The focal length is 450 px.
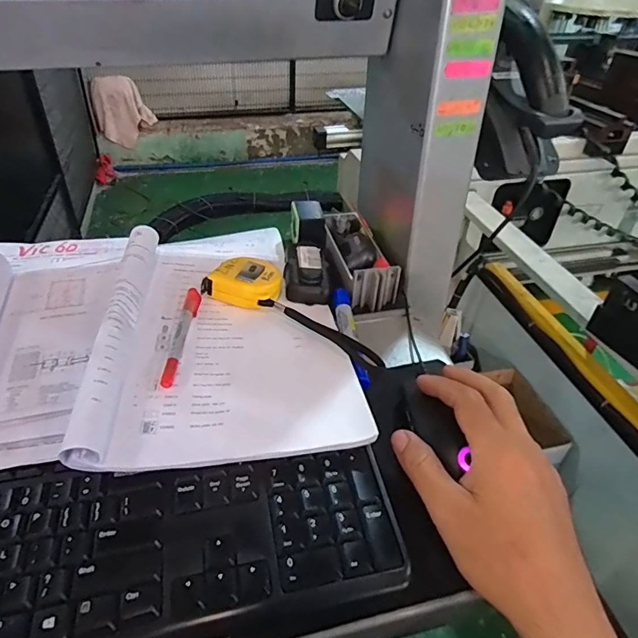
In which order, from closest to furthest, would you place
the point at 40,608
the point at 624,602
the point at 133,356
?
the point at 40,608 < the point at 133,356 < the point at 624,602

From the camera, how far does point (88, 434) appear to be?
30.5 centimetres

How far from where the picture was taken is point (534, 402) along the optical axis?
1370 millimetres

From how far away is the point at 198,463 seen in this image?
32.1 centimetres

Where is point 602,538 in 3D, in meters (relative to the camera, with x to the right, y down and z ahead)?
(0.721, 0.555, 1.244)

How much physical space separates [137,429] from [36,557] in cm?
9.2

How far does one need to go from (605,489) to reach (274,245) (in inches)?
44.90

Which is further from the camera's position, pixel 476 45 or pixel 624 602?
pixel 624 602

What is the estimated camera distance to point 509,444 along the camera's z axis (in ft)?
0.99

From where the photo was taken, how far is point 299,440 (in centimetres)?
33.4

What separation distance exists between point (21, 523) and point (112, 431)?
0.07 metres

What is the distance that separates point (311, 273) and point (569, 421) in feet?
3.70

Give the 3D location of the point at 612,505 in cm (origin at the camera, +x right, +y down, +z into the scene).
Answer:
(73.3, 46.2, 121.7)

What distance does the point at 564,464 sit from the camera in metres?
1.30

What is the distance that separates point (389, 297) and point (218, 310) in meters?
0.19

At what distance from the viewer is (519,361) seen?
4.957 feet

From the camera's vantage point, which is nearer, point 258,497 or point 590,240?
point 258,497

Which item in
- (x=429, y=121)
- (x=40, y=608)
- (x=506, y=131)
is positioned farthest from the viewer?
(x=506, y=131)

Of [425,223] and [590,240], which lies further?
[590,240]

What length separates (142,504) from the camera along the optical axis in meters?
0.31

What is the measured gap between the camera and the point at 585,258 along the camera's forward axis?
98.05 inches

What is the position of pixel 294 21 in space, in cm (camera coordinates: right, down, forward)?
(-2.5, -29.3, 42.3)

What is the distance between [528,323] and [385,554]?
110.2 cm
